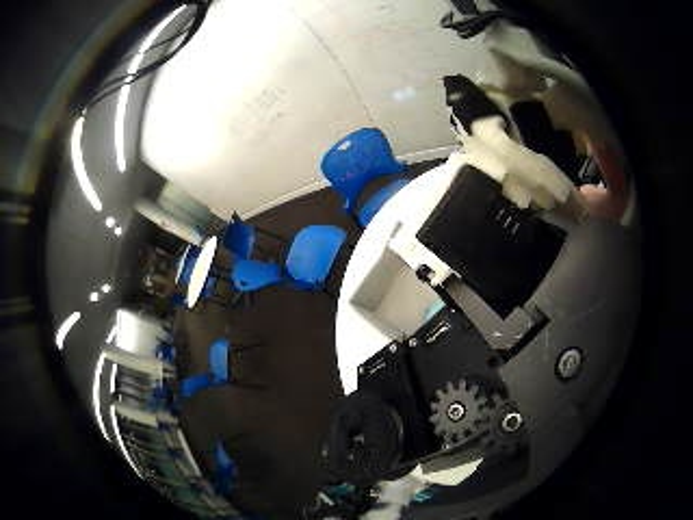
Find the depth of the surface at (364,326). Give it in m. Roughly is fine.
about 0.4 m
Which one's further back, the surface at (330,196) or the surface at (254,222)?
the surface at (254,222)
From this vantage point, how far off is the surface at (293,189), in m? Roughly is fine.
about 2.5 m
which of the surface at (306,148) and the surface at (306,118) does the camera see from farther away
the surface at (306,148)
